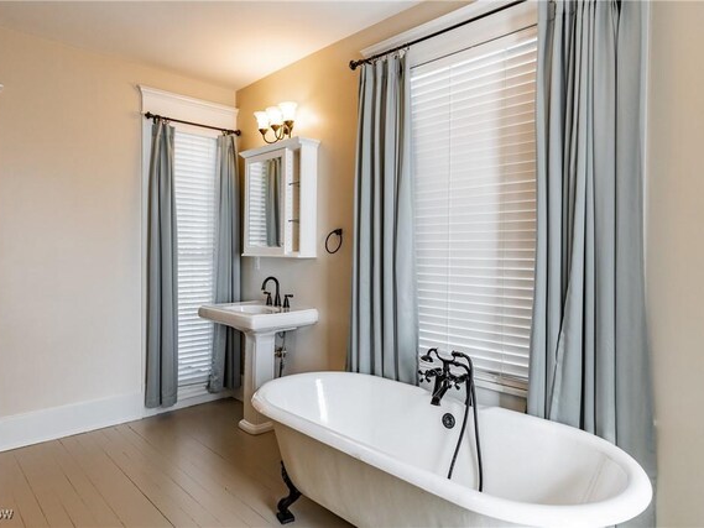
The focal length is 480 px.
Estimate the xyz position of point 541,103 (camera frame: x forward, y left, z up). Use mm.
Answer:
(2149, -844, 718)

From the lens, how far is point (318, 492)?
2139mm

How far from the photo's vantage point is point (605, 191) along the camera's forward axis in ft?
6.43

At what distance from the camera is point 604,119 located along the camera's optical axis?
6.44ft

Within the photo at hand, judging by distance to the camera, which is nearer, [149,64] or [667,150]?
[667,150]

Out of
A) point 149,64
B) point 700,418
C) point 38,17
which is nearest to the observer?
point 700,418

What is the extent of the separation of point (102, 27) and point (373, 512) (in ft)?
10.8

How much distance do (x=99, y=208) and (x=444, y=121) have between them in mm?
2594

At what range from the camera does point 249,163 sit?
3.93 metres

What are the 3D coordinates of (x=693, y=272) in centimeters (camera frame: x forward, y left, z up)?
(184, -129, -3)

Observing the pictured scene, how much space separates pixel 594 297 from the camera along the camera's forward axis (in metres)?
2.00

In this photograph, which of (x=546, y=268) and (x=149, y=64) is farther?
(x=149, y=64)

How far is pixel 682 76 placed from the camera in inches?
73.1

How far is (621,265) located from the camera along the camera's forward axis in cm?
194

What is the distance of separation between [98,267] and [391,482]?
2.83 meters

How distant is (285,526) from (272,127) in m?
2.71

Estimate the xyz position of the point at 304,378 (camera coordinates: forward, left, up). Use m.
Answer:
(2.71, 0.27, -0.66)

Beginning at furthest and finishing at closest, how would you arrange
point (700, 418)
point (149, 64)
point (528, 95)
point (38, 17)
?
point (149, 64), point (38, 17), point (528, 95), point (700, 418)

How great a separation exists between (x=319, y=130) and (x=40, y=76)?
1964mm

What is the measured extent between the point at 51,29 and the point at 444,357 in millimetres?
3295

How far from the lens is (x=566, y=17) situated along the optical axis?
2085 mm

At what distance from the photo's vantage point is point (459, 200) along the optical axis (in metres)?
2.62

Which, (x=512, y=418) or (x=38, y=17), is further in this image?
(x=38, y=17)
